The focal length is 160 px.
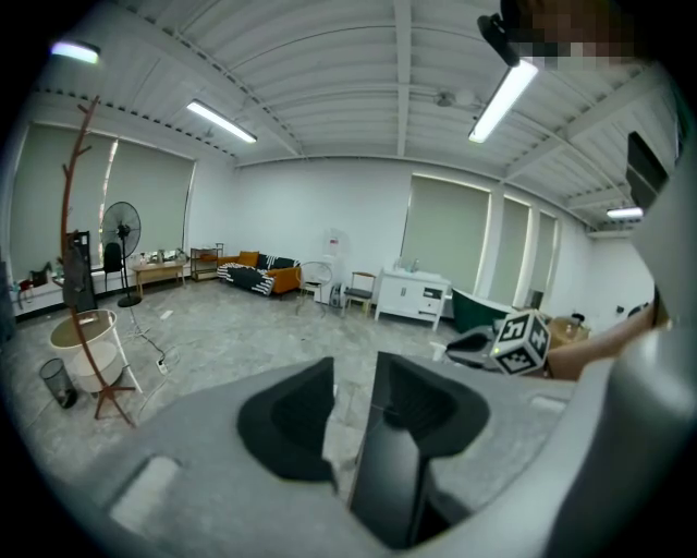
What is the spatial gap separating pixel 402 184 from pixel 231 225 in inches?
147.56

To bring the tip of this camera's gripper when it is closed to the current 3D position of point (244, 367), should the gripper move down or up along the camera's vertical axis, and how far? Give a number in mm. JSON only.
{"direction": "down", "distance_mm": 710}

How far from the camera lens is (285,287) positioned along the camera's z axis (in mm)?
2664

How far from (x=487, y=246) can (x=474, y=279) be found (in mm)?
636

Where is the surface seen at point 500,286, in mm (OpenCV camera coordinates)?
(2678, 207, 2495)

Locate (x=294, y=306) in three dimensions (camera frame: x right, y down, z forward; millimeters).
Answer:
(-966, 494, 2440)

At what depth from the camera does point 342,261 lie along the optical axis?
2906 millimetres

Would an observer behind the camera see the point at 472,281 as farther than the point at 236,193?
No

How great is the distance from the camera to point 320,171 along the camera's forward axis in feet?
8.987

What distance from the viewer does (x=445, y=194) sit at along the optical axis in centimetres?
251.1

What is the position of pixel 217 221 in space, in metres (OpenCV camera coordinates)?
(-3.085, -1.180, 2.902)

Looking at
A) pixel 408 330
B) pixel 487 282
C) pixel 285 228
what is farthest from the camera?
pixel 285 228

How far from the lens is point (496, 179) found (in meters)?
2.076

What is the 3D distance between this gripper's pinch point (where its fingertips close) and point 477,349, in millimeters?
309

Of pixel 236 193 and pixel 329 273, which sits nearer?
pixel 329 273

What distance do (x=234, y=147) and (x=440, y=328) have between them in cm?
515.2

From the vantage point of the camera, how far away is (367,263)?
2.854m

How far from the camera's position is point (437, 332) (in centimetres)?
224.9

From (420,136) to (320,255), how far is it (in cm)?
253.8

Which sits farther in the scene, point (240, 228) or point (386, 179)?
point (240, 228)

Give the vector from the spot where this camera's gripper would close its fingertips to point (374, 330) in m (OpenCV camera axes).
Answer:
(0.221, 0.687, 2.003)

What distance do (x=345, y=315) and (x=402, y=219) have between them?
184.1cm

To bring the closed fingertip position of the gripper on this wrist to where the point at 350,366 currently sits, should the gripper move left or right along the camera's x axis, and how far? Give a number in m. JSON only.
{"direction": "left", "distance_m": 0.069}

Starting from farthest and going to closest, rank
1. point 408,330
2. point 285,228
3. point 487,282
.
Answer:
point 285,228
point 487,282
point 408,330

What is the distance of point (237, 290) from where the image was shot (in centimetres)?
259.7

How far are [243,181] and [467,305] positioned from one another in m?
4.975

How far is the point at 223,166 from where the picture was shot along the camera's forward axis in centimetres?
262.9
